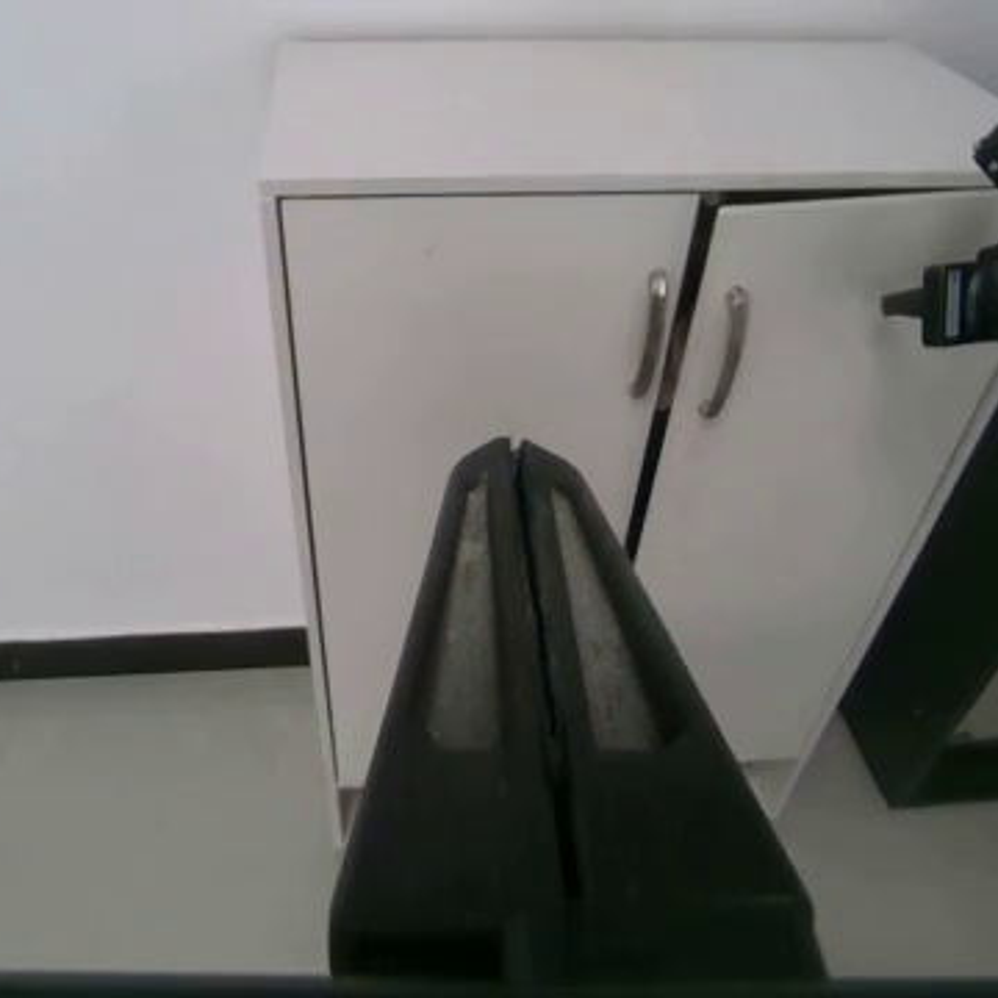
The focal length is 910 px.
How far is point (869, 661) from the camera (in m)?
1.026
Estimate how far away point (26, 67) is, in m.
0.672
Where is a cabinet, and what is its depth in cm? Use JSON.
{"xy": [611, 112], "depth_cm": 55.6}
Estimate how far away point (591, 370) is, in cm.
57.5
